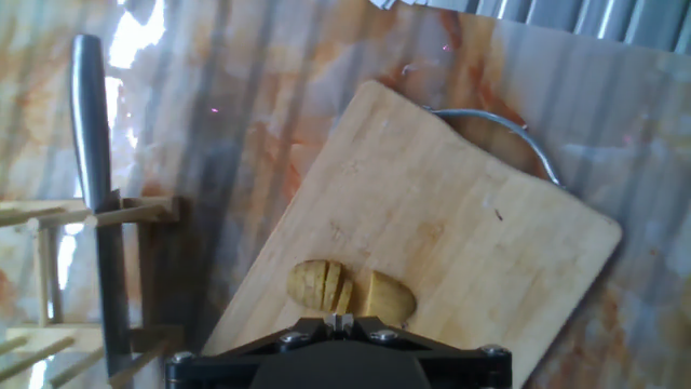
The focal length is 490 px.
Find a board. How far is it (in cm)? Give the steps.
Pixel: (411, 209)
Opposite edges: (285, 212), (536, 363)
Size in pixels = sqrt((536 - 285)**2 + (363 - 212)**2) = 293 px
Physical size ~ 23.2 cm
Distance from the camera = focal length * physical size / size in pixels = 490 * 23.2 / 293 = 38.8 cm
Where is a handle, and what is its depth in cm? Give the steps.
Pixel: (87, 77)
Opposite edges: (83, 34), (97, 211)
Size in pixels = sqrt((97 - 83)**2 + (211 - 34)**2) = 178 px
Physical size ~ 11.5 cm
Distance from the camera = focal length * physical size / size in pixels = 490 * 11.5 / 178 = 31.7 cm
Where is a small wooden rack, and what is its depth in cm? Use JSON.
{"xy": [41, 339], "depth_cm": 42.4}
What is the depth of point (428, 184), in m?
0.383
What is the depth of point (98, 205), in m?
0.326
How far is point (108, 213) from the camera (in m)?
0.330
